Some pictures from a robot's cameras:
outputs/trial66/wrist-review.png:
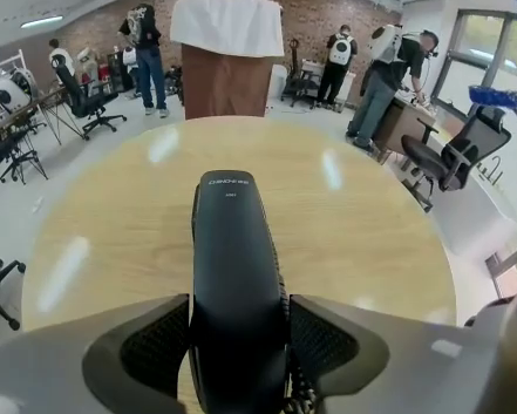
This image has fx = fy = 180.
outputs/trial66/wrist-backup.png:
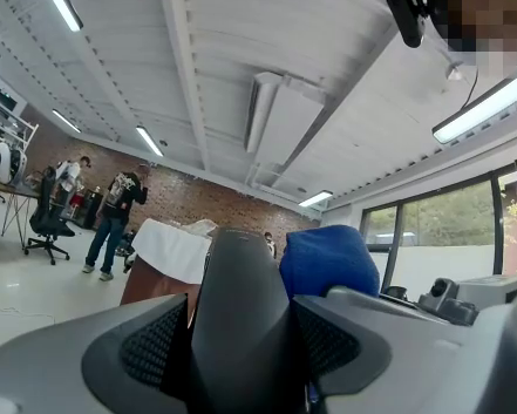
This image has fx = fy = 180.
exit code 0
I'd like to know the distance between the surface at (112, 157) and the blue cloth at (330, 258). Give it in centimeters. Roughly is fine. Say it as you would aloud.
Five hundred sixty-one centimetres.
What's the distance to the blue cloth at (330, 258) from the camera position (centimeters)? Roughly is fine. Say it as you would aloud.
Thirteen centimetres.
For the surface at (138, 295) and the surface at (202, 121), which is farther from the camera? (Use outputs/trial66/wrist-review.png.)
The surface at (202, 121).
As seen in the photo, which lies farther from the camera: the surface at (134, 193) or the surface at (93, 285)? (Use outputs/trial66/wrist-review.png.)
The surface at (134, 193).
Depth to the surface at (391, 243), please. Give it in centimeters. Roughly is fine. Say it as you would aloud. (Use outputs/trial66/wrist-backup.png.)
Two hundred sixty-seven centimetres.
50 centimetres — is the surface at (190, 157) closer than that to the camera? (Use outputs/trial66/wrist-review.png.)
Yes.
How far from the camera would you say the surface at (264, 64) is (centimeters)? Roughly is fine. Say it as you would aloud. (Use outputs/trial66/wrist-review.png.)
Sixty-five centimetres.
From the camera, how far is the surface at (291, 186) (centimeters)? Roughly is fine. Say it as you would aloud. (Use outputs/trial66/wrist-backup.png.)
Four hundred fifteen centimetres.
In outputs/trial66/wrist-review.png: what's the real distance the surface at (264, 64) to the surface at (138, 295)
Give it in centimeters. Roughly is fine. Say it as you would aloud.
Eighty-eight centimetres.
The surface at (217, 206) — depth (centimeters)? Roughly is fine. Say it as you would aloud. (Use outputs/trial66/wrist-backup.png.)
Four hundred twenty-six centimetres.
